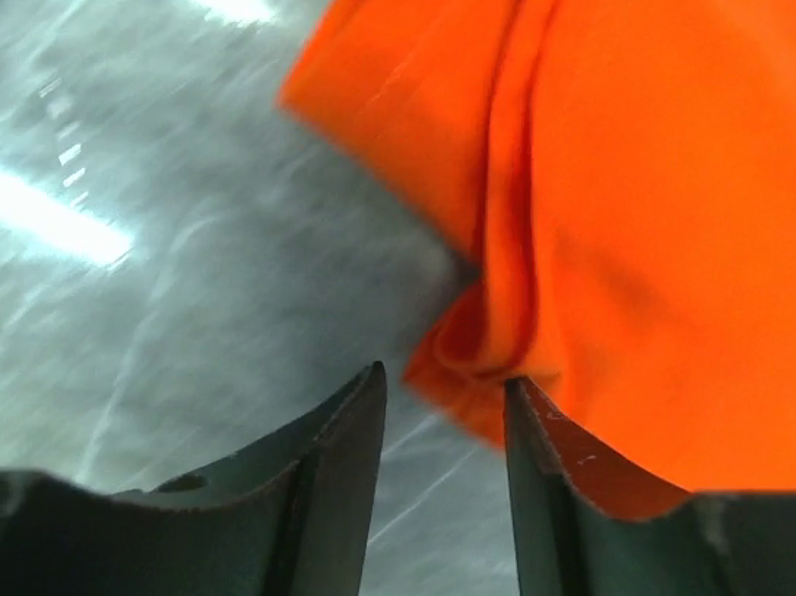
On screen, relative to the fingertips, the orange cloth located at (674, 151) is higher.
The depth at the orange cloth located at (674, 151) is 6.1 inches.
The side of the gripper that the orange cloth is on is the right.
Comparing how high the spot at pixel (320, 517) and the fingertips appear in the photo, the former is lower.
